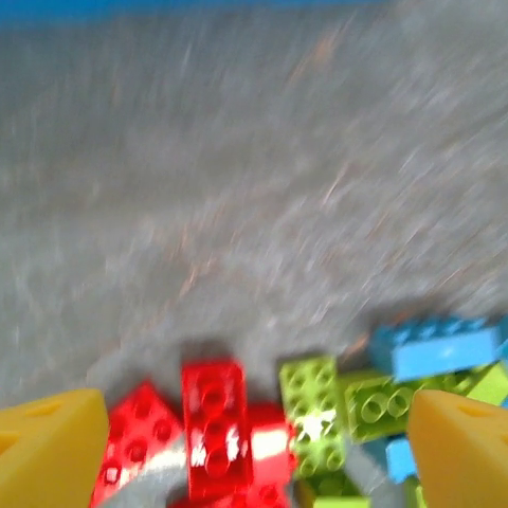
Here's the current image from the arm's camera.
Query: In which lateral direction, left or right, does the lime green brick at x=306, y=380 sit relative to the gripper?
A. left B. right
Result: B. right
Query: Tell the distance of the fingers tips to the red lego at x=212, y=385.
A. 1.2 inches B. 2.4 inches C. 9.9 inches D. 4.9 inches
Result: D. 4.9 inches
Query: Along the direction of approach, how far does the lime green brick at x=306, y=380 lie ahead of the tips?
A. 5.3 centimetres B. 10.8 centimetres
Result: B. 10.8 centimetres
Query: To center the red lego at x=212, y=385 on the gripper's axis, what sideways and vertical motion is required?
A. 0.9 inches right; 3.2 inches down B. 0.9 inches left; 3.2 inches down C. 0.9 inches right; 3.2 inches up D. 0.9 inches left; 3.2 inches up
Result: B. 0.9 inches left; 3.2 inches down
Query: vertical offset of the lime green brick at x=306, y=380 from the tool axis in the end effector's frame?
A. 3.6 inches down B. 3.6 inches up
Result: A. 3.6 inches down
